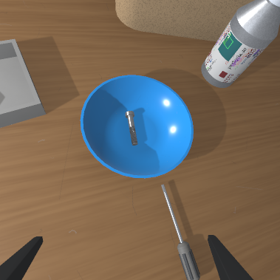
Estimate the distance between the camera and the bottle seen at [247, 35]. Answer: About 25.4 centimeters.
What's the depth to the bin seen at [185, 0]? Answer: About 31.3 centimeters.
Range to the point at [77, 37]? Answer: About 32.9 centimeters.
